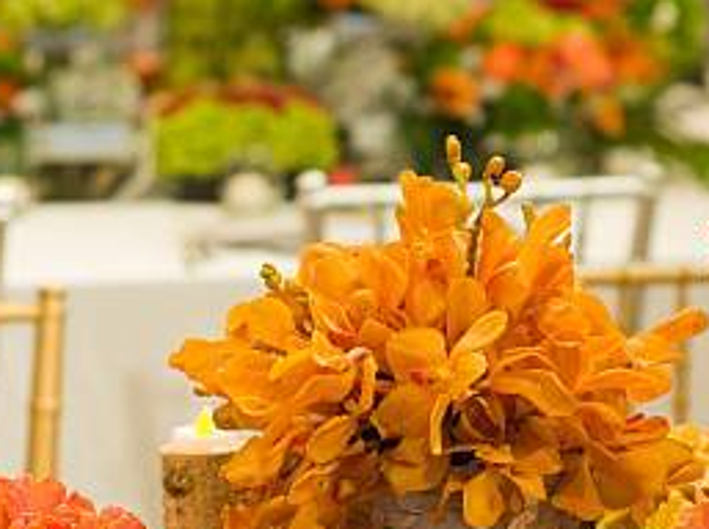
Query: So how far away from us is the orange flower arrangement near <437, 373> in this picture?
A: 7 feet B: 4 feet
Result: A
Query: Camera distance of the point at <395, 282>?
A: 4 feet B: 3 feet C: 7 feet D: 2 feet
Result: C
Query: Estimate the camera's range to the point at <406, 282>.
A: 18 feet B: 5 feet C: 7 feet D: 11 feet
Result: C
